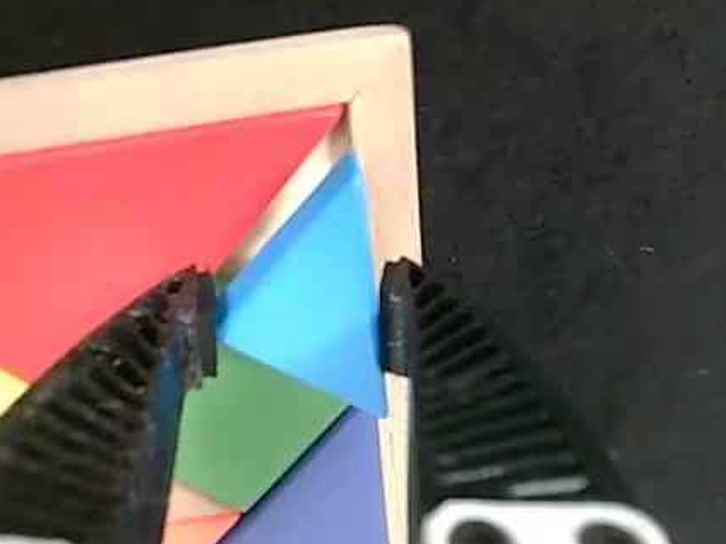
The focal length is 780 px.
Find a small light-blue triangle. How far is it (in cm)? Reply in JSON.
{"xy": [317, 276], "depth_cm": 11.9}
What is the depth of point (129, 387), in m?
0.100
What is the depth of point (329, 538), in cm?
15.6
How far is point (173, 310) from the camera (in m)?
0.116
